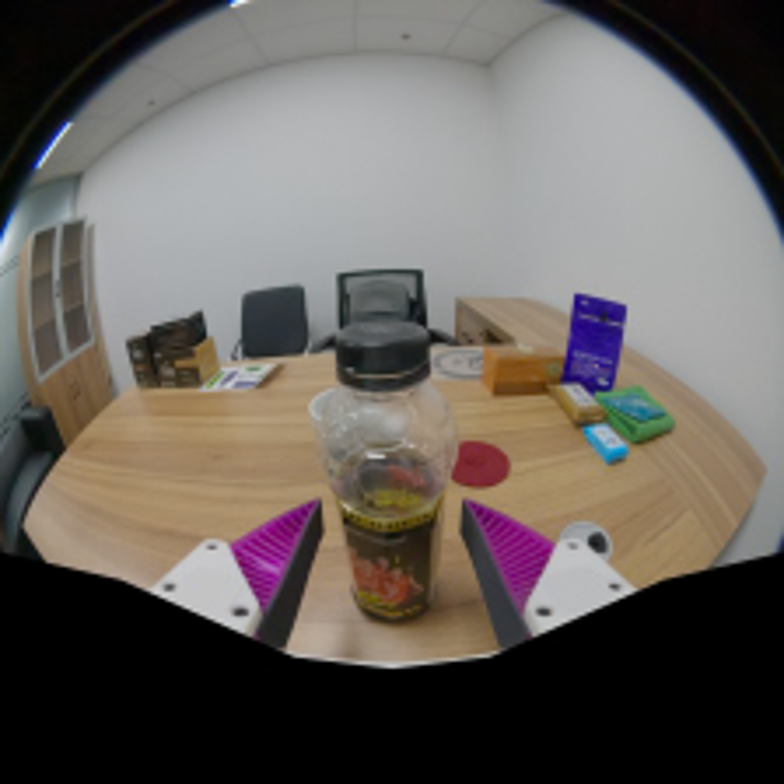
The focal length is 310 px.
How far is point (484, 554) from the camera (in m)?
0.104
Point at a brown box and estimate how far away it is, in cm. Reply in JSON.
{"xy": [505, 369], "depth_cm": 52.5}
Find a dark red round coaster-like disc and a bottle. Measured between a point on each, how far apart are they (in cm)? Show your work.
Dark red round coaster-like disc: at (481, 463), depth: about 38.1 cm
Bottle: at (386, 435), depth: about 12.3 cm
Difference in the image plane: about 14.0 cm
Depth difference = 38.1 - 12.3 = 25.8 cm
Distance = sqrt(difference in the image plane^2 + depth difference^2) = sqrt(14.0^2 + 25.8^2) = 29.4 cm
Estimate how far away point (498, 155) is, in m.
1.378
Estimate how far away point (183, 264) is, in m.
1.449
